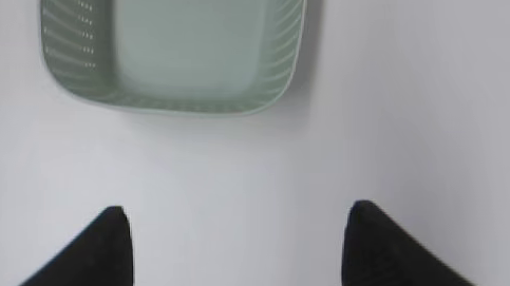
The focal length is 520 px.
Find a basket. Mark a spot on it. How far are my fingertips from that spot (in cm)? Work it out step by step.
Where the fingertips would meet: at (239, 245), depth ≈ 12.1 cm
Basket: at (279, 61), depth ≈ 33.9 cm
Ahead = object depth − fingertip depth = 33.9 − 12.1 = 21.8 cm
Right of the fingertips ≈ 2.4 cm
Down from the fingertips ≈ -7.5 cm
Straight-line distance = √(ahead² + right² + down²) = √(21.8² + 2.4² + (-7.5)²) = 23.2 cm
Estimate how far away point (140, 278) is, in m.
0.371
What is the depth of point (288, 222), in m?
0.376
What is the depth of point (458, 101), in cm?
38.5
